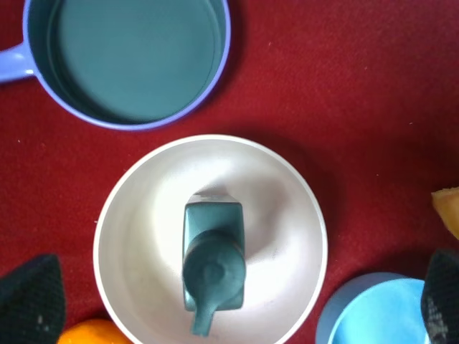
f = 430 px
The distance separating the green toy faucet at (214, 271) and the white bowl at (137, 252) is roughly 13.5 cm.
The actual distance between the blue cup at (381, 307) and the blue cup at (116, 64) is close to 29.4 cm.
